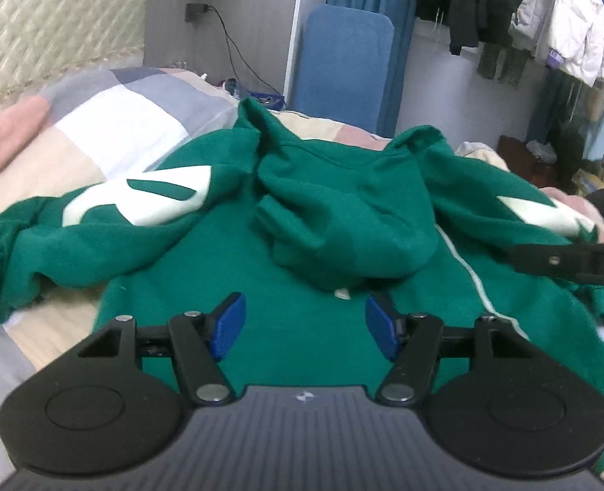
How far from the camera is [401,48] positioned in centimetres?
159.7

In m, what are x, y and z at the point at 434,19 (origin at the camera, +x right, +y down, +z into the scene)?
(0.761, -1.285, 1.327)

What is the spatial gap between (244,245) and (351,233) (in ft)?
0.37

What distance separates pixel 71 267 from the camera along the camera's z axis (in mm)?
207

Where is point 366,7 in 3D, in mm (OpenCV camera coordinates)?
(391, -1436, 1471)

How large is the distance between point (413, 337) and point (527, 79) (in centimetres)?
245.3

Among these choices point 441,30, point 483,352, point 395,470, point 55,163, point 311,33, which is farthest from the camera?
point 441,30

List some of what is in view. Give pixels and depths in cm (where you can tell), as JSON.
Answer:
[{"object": "quilted headboard", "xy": [47, 25]}, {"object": "blue chair", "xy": [345, 63], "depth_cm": 108.7}, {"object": "patchwork cover", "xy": [110, 117], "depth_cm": 39.1}, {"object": "large green hoodie", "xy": [315, 231], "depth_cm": 28.0}]

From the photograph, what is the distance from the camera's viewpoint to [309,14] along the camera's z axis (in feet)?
3.52

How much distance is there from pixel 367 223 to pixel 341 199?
36mm

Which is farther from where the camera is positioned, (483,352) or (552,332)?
(552,332)

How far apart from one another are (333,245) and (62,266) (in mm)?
231

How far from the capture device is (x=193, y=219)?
30.7cm

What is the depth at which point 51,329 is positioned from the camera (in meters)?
0.20

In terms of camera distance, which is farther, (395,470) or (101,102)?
(101,102)

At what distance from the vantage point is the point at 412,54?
1.70 meters

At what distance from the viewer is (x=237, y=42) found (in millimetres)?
1083

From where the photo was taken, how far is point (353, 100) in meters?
1.16
